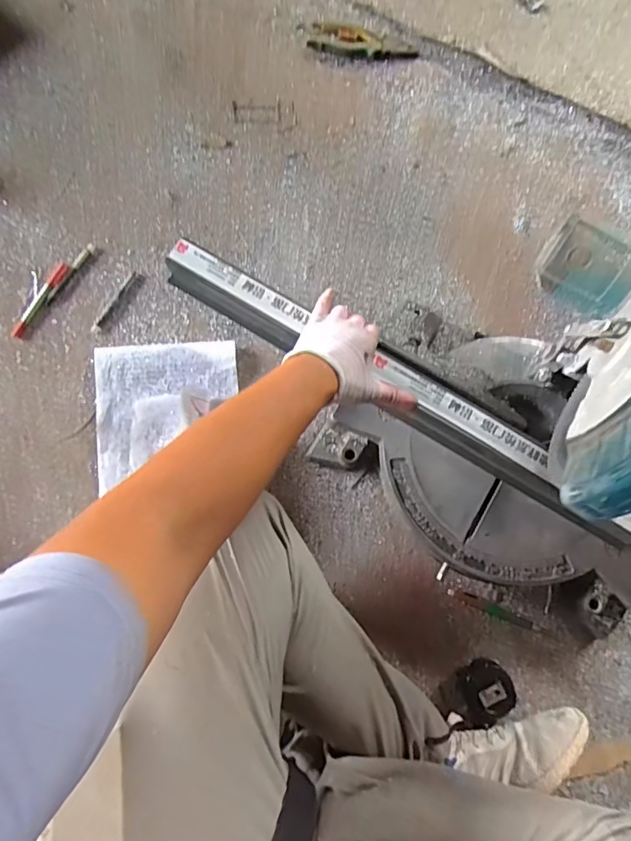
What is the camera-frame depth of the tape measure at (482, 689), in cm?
64.9
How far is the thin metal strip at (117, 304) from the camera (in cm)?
77.0
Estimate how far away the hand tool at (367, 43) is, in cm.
86.2
